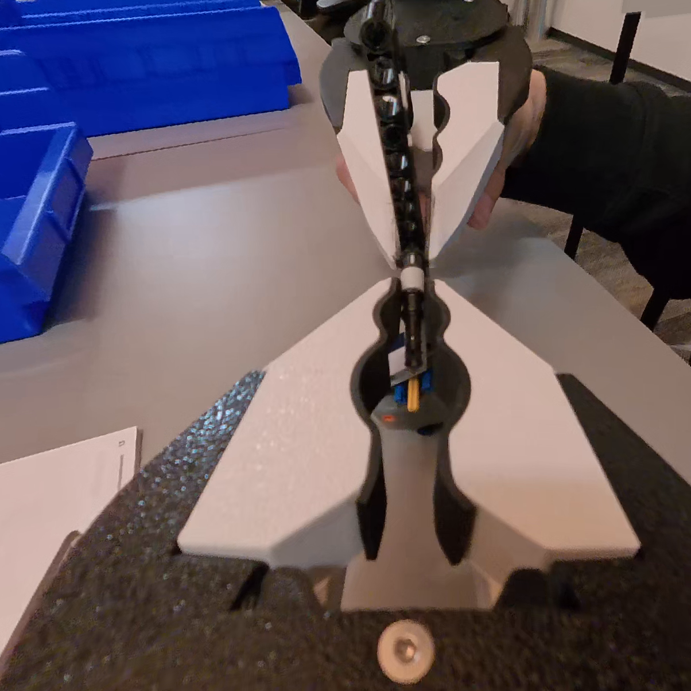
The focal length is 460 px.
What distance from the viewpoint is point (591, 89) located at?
0.840ft

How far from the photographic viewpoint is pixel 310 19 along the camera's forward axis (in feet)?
3.113

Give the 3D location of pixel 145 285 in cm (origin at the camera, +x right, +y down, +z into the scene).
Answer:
(-13.0, -4.1, 33.2)

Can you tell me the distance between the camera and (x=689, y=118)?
0.252 meters

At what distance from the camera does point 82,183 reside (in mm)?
378

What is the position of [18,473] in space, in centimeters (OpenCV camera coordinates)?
(-14.7, 5.8, 23.9)

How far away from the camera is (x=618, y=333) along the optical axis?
0.832 ft

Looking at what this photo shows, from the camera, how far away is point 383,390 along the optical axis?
11.1 centimetres

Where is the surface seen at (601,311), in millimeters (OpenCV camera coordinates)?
(161, -21, 267)

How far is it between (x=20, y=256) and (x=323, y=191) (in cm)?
21.8

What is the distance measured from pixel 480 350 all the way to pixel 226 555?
63 mm

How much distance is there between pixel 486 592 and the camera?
0.572ft

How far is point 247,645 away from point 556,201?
0.315 meters

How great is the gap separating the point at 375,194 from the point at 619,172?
0.653ft

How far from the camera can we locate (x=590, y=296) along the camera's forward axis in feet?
0.911

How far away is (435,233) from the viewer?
15.1 centimetres
